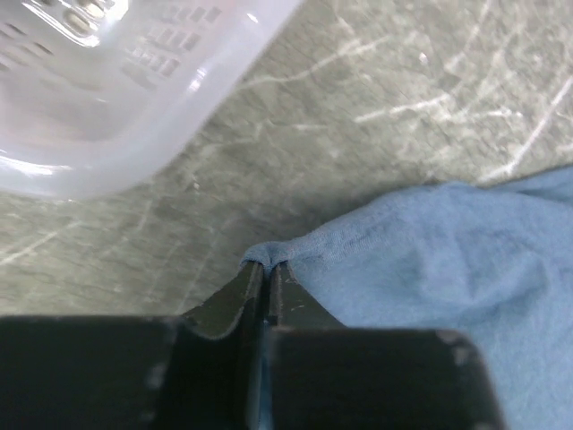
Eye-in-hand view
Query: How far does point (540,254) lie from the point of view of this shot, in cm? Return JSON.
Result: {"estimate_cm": 29.0}
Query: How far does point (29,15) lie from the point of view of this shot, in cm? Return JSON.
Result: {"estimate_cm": 15.7}
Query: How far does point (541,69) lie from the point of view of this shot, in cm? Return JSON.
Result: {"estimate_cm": 29.2}
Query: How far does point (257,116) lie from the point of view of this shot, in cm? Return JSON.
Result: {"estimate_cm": 21.3}
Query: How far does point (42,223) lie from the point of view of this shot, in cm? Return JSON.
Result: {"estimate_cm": 18.7}
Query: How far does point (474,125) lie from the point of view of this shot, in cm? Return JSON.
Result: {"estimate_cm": 28.4}
